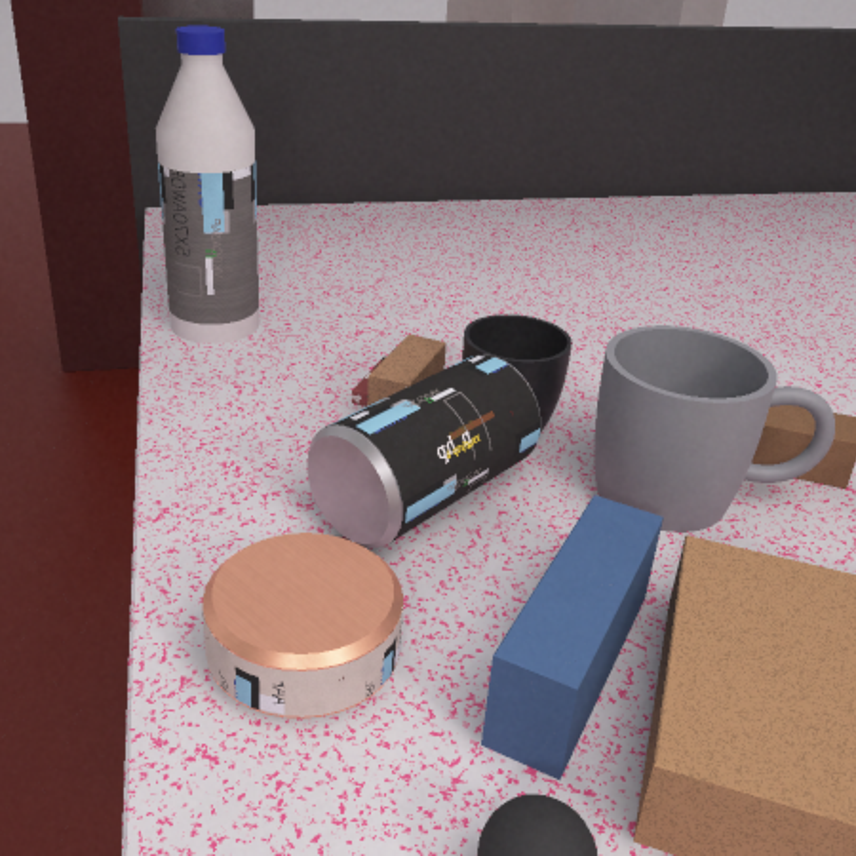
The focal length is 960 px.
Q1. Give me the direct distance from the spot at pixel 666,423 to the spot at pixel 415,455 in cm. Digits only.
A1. 12.6

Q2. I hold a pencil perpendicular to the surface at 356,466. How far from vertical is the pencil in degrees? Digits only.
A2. 90

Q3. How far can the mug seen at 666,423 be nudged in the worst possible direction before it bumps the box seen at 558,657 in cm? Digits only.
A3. 5.1

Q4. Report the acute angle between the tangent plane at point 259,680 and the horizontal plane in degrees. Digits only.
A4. 90

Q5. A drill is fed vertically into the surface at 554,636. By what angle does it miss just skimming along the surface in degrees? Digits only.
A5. 90

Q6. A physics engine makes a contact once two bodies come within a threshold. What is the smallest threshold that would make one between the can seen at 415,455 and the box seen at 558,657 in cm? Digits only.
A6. 6.5

